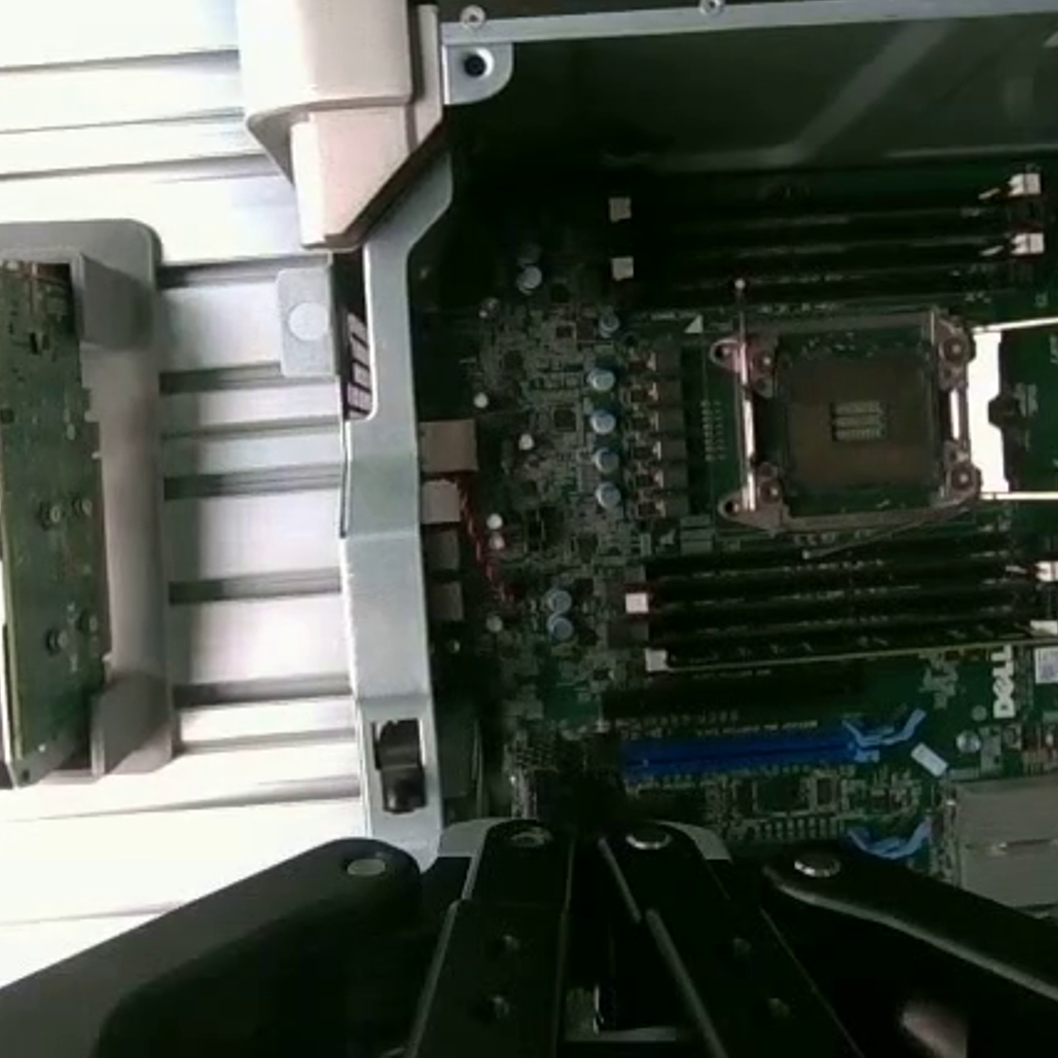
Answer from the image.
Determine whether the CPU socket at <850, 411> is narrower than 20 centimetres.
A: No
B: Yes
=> B
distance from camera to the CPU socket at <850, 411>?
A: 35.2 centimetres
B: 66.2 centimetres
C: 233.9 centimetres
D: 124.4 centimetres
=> A
